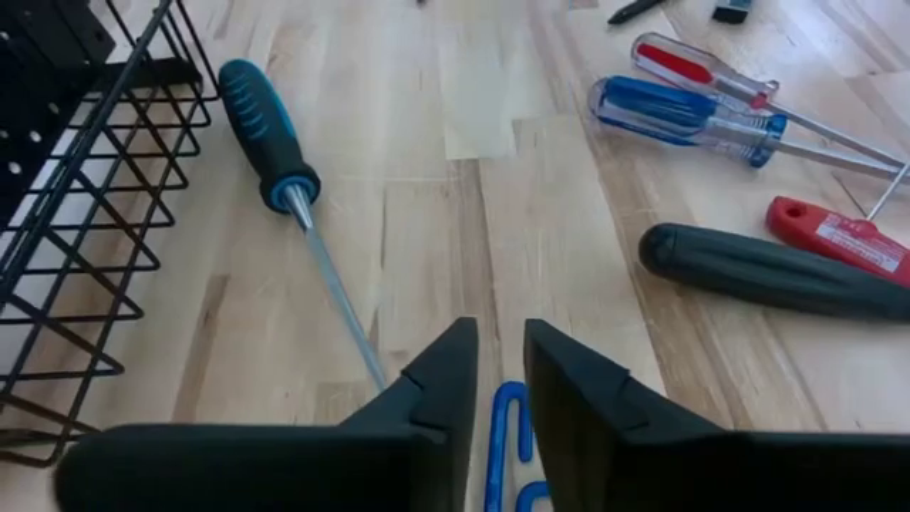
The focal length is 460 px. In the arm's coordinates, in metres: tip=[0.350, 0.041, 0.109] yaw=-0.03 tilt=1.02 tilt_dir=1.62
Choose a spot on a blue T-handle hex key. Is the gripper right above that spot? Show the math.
Blue T-handle hex key: at (498, 431)
Spot straight below the gripper: (514, 458)
Error right in the image ≈ -0.006 m
Error up in the image ≈ 0.010 m
Image right, in the arm's axes = (cos(yaw), sin(yaw)) = (cos(-0.03), sin(-0.03)) = (1.000, -0.030)
Image up, in the arm's axes = (-sin(yaw), cos(yaw)) = (0.030, 1.000)
Move = error right × image right + error up × image up = -0.006 × (1.000, -0.030) + 0.010 × (0.030, 1.000) = (-0.006, 0.010) m
Goal = tip + move = (0.350, 0.041) + (-0.006, 0.010) = (0.344, 0.051) m
Length of the move = √((-0.006)² + 0.010²) = 0.012 m
Lined up (within 0.02 m)? 0.012 < 0.02, so yes
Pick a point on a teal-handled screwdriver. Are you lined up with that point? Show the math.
Teal-handled screwdriver: at (268, 117)
Spot straight below the gripper: (514, 458)
Error right in the image ≈ -0.129 m
Error up in the image ≈ 0.177 m
Image right, in the arm's axes = (cos(yaw), sin(yaw)) = (cos(-0.03), sin(-0.03)) = (1.000, -0.030)
Image up, in the arm's axes = (-sin(yaw), cos(yaw)) = (0.030, 1.000)
Move = error right × image right + error up × image up = -0.129 × (1.000, -0.030) + 0.177 × (0.030, 1.000) = (-0.124, 0.181) m
Goal = tip + move = (0.350, 0.041) + (-0.124, 0.181) = (0.226, 0.222) m
Length of the move = √((-0.124)² + 0.181²) = 0.219 m
Lined up (within 0.02 m)? 0.219 ≥ 0.02, so no
